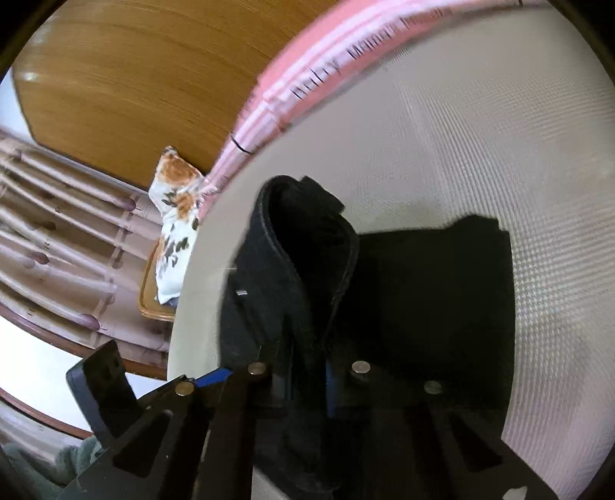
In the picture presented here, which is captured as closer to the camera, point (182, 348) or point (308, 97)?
point (308, 97)

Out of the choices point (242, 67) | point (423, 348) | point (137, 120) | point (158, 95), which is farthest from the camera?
point (137, 120)

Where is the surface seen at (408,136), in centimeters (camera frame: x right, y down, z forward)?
(8.8, -10.6, 16.9)

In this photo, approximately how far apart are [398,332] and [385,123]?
193 mm

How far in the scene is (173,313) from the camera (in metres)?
0.951

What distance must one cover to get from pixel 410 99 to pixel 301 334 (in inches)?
9.13

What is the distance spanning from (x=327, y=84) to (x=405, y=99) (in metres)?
0.161

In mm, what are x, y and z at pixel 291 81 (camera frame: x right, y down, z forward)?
(-22, -283, 296)

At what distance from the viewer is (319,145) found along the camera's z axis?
11.00 inches

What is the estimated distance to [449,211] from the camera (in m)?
0.125

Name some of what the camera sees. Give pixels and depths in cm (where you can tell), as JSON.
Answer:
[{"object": "floral pillow", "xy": [173, 215], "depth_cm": 91.8}, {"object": "pants", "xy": [292, 269]}]

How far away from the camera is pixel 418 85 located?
172 millimetres

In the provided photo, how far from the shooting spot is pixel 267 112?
14.18 inches

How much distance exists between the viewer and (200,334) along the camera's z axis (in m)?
0.405

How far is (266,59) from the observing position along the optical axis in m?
0.397

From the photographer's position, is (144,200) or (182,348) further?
(144,200)

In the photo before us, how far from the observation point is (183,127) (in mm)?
621

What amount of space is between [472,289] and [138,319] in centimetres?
126.9
